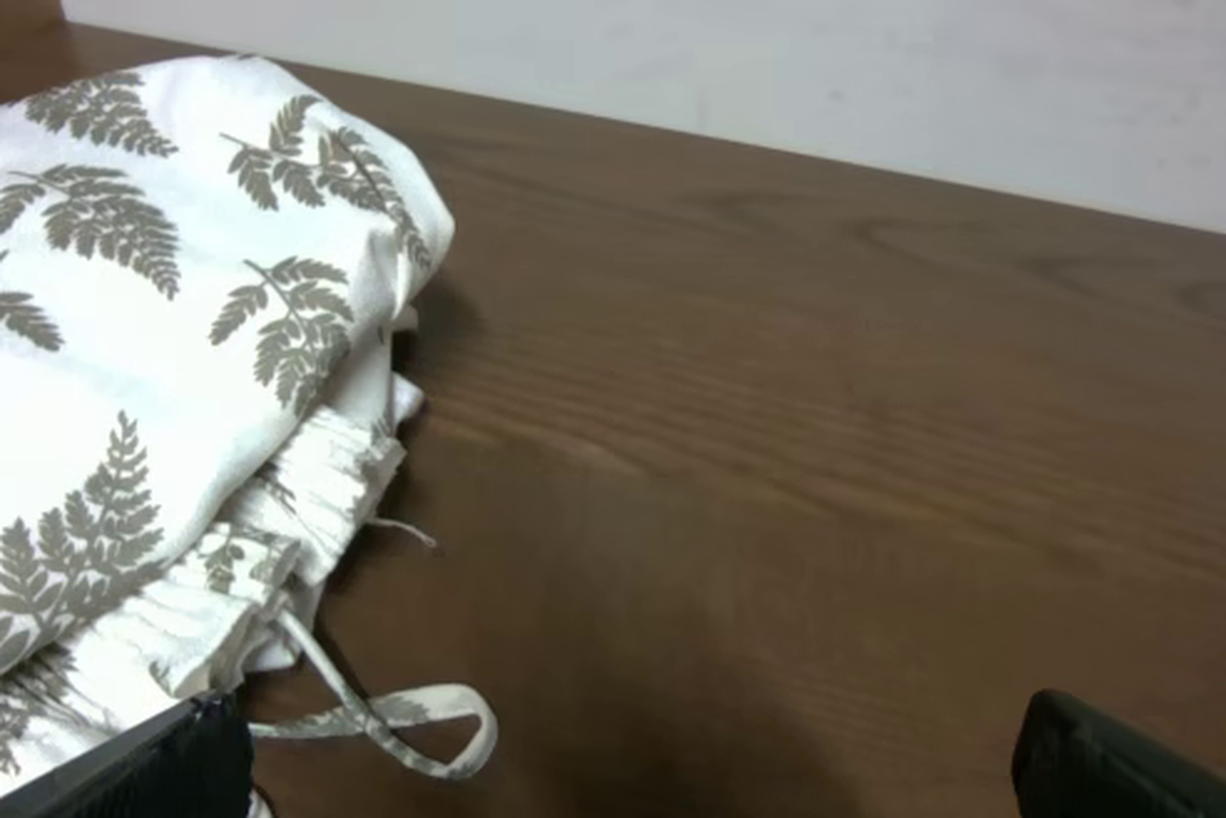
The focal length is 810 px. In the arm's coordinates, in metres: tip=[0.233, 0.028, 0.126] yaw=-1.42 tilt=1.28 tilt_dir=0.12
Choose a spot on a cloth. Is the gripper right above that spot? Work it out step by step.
Cloth: at (120, 257)
Going straight down, the gripper lands: below the image
Error right in the image ≈ -0.146 m
Error up in the image ≈ 0.170 m
Image right, in the arm's axes = (cos(yaw), sin(yaw)) = (cos(-1.42), sin(-1.42)) = (0.150, -0.989)
Image up, in the arm's axes = (-sin(yaw), cos(yaw)) = (0.989, 0.150)
Move = error right × image right + error up × image up = -0.146 × (0.150, -0.989) + 0.170 × (0.989, 0.150) = (0.146, 0.170) m
New position = tip + move = (0.233, 0.028) + (0.146, 0.170) = (0.379, 0.198) m
Length of the move = √(0.146² + 0.170²) = 0.224 m
Lined up (within 0.02 m)? 0.224 ≥ 0.02, so no
